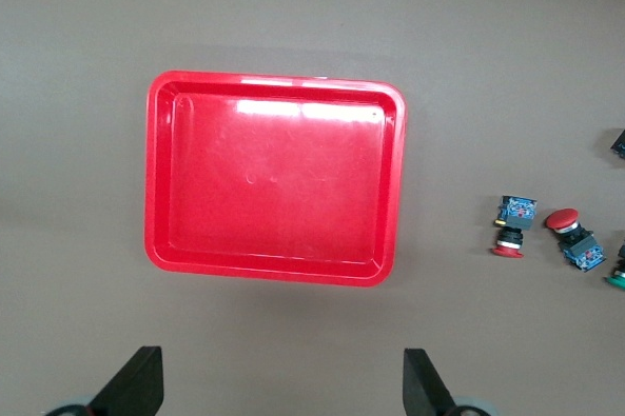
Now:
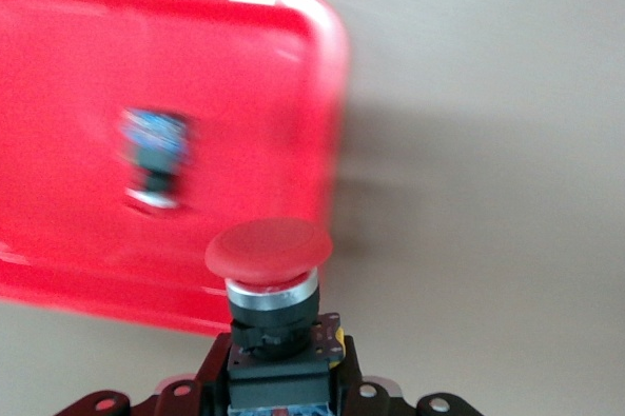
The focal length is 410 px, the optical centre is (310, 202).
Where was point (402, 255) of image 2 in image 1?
[447, 220]
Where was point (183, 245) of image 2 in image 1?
[313, 226]
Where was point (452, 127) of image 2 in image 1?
[468, 142]
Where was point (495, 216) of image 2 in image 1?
[498, 191]
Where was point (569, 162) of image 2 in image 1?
[532, 157]
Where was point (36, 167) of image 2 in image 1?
[223, 183]
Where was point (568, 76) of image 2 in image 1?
[523, 112]
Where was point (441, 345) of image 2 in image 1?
[477, 281]
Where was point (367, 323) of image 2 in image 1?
[429, 270]
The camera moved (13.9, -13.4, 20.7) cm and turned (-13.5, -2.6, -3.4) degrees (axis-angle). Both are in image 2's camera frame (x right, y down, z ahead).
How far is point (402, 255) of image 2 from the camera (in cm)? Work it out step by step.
Match in image 1: (447, 220)
Lens distortion: small
With the camera's turn undone = (447, 220) rotated by (13.5, 2.6, 3.4) degrees = (472, 131)
Disparity in y = 131 - 255 = -124 px
Pixels from centre = 131 - 202 = -71 px
Depth = (focal length * move down - pixels from centre * move ahead) / disparity = (410 * (-13.4) - (-71) * 20.7) / (-124) = (-5494 - (-1469.7)) / (-124) = -4024.3 / (-124) = 32.5 cm
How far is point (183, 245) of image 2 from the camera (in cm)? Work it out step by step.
Match in image 1: (313, 226)
Lens distortion: small
With the camera's turn undone = (313, 226) rotated by (13.5, 2.6, 3.4) degrees = (333, 129)
Disparity in x = 333 - 183 = 150 px
Pixels from centre = 333 - 310 = 23 px
Depth = (focal length * move right - pixels from centre * move ahead) / disparity = (410 * 13.9 - 23 * 20.7) / 150 = (5699 - 476.1) / 150 = 5222.9 / 150 = 34.8 cm
